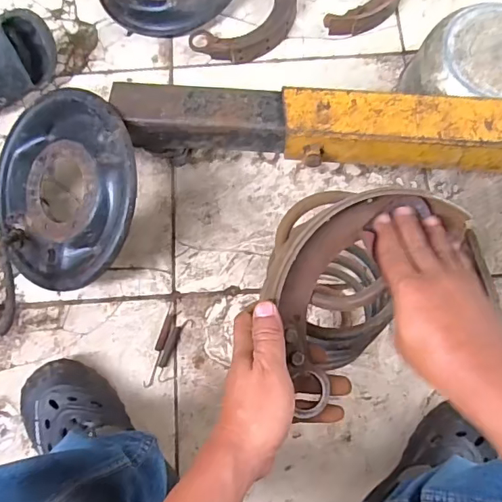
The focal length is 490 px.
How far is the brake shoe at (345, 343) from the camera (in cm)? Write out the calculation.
Edges: (464, 210), (295, 417)
Physical size across the view: about 22.6 cm
Size in pixels = sqrt((464 - 295)^2 + (417 - 210)^2) = 267 px
Distance = focal length * physical size / size in pixels = 490 * 22.6 / 267 = 41.5 cm
